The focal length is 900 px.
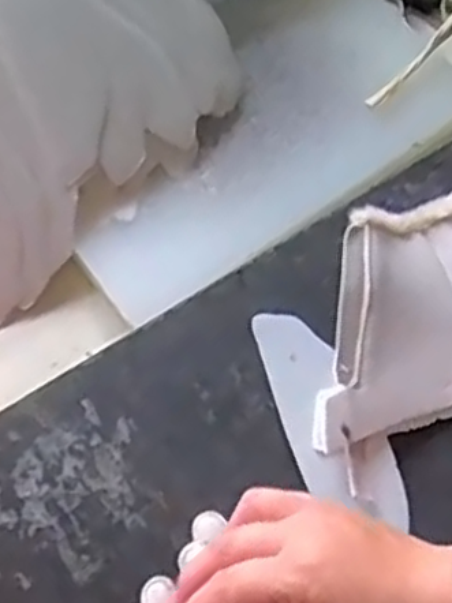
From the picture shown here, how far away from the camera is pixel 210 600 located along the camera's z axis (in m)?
0.414

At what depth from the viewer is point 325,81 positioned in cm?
60.3

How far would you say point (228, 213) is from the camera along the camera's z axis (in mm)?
569

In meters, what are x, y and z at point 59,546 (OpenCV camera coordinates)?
(-0.085, 0.126, 0.483)

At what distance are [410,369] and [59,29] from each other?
0.959 feet

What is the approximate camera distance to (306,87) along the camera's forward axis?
0.602m

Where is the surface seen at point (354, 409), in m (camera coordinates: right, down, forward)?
(0.070, 0.059, 0.489)

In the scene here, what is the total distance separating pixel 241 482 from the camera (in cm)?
49.6

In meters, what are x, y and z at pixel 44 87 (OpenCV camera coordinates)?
(-0.110, -0.130, 0.547)

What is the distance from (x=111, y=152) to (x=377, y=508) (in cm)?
26.6

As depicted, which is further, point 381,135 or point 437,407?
point 381,135

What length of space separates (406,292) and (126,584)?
0.722ft

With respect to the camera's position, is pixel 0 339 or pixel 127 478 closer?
pixel 127 478

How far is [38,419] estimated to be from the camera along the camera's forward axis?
511 millimetres

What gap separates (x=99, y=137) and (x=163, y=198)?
5.5cm

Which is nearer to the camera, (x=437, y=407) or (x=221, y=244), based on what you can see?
(x=437, y=407)

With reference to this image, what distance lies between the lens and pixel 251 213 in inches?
22.46

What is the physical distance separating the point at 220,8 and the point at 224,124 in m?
0.103

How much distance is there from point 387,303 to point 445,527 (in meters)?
0.126

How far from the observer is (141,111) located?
563 mm

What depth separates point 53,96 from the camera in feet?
1.803
